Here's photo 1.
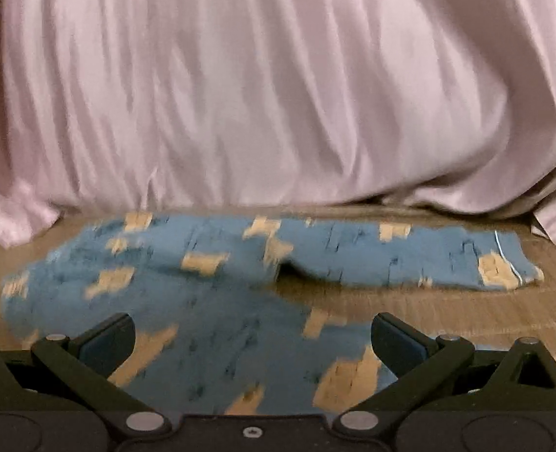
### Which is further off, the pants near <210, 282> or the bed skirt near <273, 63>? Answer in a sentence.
The bed skirt is the farther one.

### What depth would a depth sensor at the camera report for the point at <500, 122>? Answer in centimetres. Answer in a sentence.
It's 41.0 cm away.

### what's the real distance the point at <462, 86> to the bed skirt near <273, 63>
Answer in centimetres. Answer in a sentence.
It's about 27.2 cm.

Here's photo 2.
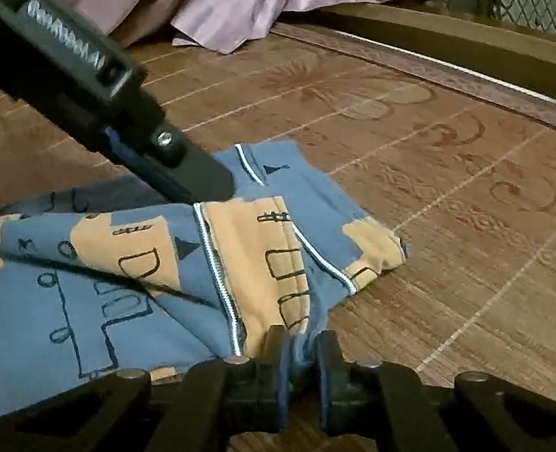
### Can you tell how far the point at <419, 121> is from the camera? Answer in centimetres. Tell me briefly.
32.0 cm.

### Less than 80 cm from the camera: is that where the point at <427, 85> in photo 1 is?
yes

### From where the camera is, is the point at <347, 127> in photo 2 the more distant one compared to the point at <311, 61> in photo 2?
no

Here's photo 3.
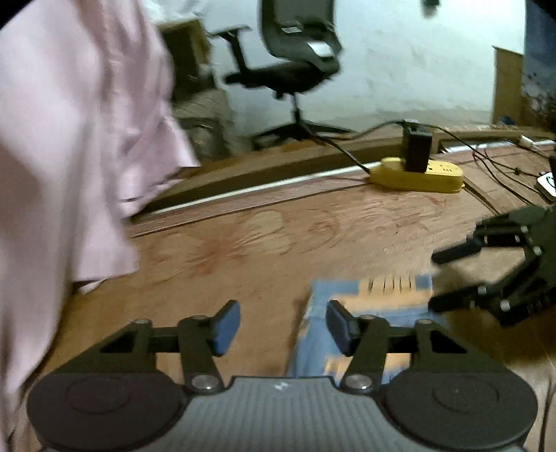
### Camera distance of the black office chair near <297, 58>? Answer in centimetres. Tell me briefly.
Roughly 91.0 cm.

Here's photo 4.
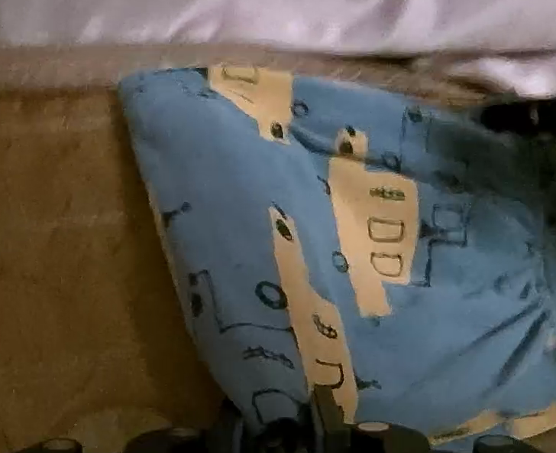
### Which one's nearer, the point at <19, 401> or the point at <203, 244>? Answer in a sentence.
The point at <19, 401> is closest.

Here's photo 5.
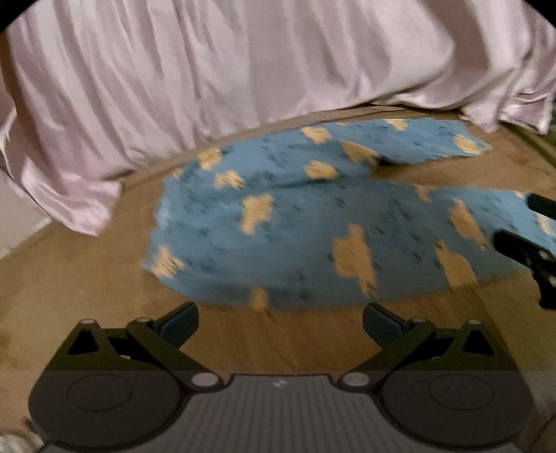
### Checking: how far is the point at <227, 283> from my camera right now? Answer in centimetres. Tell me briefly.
Approximately 34.2 cm.

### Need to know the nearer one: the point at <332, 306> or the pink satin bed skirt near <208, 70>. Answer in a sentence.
The point at <332, 306> is closer to the camera.

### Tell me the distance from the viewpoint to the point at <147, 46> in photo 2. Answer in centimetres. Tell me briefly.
52.9 cm or so.

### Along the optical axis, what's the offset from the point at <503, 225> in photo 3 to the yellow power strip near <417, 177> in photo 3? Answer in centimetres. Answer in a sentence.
The yellow power strip near <417, 177> in photo 3 sits 18.2 cm further back.

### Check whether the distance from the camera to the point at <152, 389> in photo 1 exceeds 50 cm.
no

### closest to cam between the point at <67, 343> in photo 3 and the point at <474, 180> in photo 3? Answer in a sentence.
The point at <67, 343> in photo 3 is in front.

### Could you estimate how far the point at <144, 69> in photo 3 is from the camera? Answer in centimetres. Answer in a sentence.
It's about 41.6 cm away.

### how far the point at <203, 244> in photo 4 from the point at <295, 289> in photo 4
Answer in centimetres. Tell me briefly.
Estimated: 3.5 cm.

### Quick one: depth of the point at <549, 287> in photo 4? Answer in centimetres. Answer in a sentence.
It's about 25.2 cm away.

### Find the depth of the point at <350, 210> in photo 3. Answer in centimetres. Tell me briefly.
36.8 cm or so.

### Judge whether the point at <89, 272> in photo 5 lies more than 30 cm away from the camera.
yes

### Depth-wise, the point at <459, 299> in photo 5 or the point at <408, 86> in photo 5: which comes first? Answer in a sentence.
The point at <459, 299> in photo 5 is nearer the lens.

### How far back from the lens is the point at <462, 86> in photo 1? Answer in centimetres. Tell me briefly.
Approximately 42.3 cm.

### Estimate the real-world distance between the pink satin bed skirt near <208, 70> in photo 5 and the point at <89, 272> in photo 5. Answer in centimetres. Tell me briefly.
Estimated: 44.4 cm.

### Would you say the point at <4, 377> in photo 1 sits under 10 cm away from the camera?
yes

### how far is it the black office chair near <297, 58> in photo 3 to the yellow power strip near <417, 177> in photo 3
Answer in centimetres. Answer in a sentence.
They're about 82.5 cm apart.

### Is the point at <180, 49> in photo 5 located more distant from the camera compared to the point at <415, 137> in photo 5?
no

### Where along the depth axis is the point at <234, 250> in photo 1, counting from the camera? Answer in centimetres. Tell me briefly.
About 38.1 cm.

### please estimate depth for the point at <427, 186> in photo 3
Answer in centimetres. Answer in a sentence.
That's 37.2 cm.

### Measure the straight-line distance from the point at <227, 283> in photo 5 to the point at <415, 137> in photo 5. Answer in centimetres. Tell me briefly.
About 51.8 cm, straight-line.

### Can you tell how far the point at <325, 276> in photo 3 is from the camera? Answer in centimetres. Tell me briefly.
Roughly 28.5 cm from the viewpoint.

